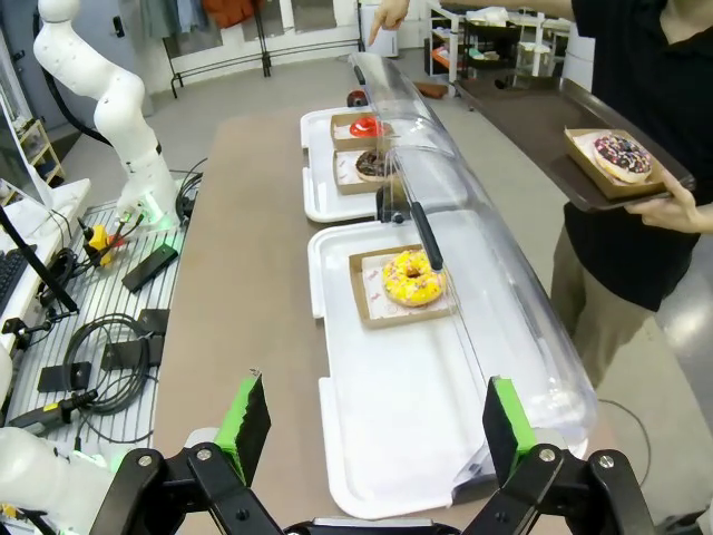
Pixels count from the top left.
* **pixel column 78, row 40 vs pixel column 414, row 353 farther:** pixel column 78, row 40
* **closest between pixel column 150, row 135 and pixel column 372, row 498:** pixel column 372, row 498
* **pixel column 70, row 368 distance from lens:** 69cm
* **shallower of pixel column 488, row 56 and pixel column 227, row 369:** pixel column 227, row 369
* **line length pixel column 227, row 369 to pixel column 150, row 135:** 69cm
